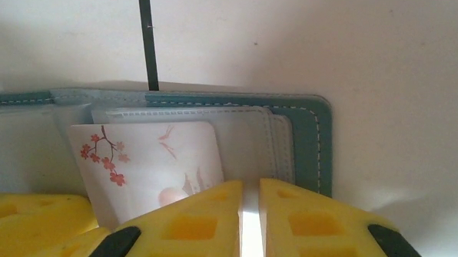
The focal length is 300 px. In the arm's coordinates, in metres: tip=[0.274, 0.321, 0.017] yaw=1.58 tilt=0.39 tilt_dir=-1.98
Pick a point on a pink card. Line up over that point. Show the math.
Pink card: pixel (139, 168)
Going straight down, the gripper lands at: (254, 192)
Error right in the picture ≈ -0.039 m
Error up in the picture ≈ 0.004 m
Picture right, in the arm's axes = (cos(yaw), sin(yaw)) = (cos(1.58), sin(1.58)) = (-0.009, 1.000)
Picture up, in the arm's axes = (-sin(yaw), cos(yaw)) = (-1.000, -0.009)
Move = error right × picture right + error up × picture up = -0.039 × (-0.009, 1.000) + 0.004 × (-1.000, -0.009) = (-0.004, -0.039) m
Goal = tip + move = (0.274, 0.321) + (-0.004, -0.039) = (0.270, 0.282) m
Length of the move = √((-0.004)² + (-0.039)²) = 0.039 m
Already lined up (within 0.02 m)? 0.039 ≥ 0.02, so no
